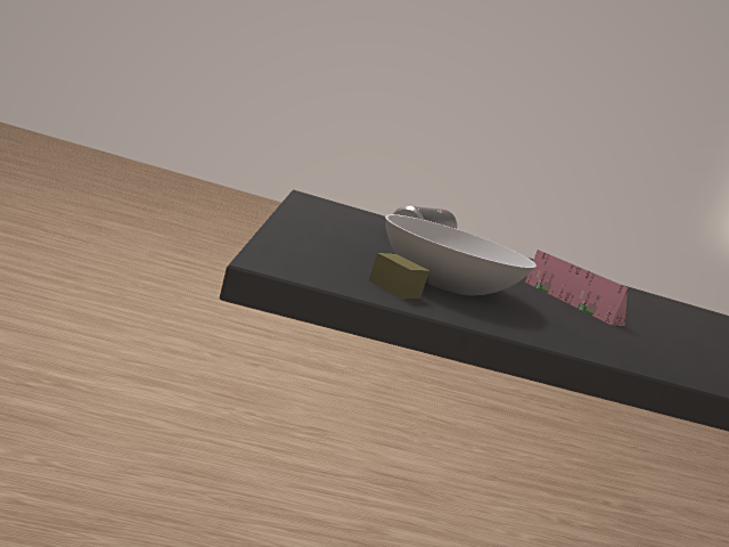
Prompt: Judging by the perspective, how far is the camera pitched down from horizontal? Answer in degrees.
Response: 14°

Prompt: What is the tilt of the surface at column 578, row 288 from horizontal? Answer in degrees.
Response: 90°

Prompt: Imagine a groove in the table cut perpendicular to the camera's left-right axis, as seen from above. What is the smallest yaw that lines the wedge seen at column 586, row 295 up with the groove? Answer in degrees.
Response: 36°

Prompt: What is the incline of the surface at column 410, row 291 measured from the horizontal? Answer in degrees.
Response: 90°

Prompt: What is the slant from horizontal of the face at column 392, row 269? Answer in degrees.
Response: 89°

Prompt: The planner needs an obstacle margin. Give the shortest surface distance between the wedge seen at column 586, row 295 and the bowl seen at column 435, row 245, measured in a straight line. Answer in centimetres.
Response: 10.9 cm

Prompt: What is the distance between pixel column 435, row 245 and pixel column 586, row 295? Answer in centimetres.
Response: 26.2 cm

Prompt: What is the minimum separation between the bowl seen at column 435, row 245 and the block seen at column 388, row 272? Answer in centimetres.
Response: 1.7 cm

